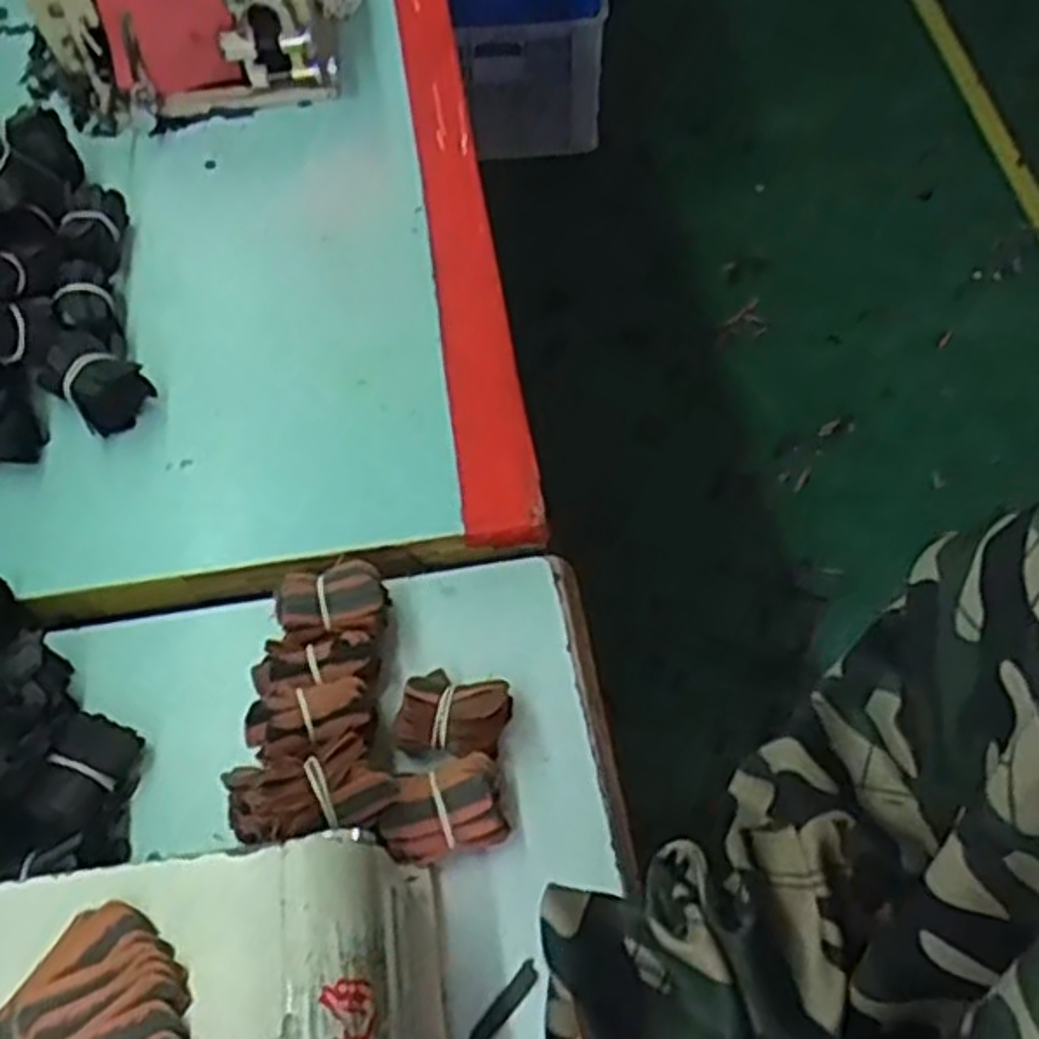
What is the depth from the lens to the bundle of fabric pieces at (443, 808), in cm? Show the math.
Edge pixels: (376, 831), (502, 794)
Actual size across the line of sight ≈ 8.2 cm
Apparent size = √((502 - 376)² + (831 - 794)²) = 131 px
Focal length ≈ 1030 px
Distance from the camera = focal length × actual size / apparent size = 1030 × 8.2 / 131 = 64.5 cm
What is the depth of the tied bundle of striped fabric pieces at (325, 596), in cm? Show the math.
Edge pixels: (275, 605), (388, 594)
Actual size across the line of sight ≈ 7.9 cm
Apparent size = √((388 - 275)² + (605 - 594)²) = 114 px
Distance from the camera = focal length × actual size / apparent size = 1030 × 7.9 / 114 = 71.4 cm
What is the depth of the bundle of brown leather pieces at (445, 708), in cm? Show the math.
Edge pixels: (395, 715), (512, 715)
Actual size across the line of sight ≈ 7.7 cm
Apparent size = 512 - 395 = 117 px
Distance from the camera = focal length × actual size / apparent size = 1030 × 7.7 / 117 = 67.8 cm
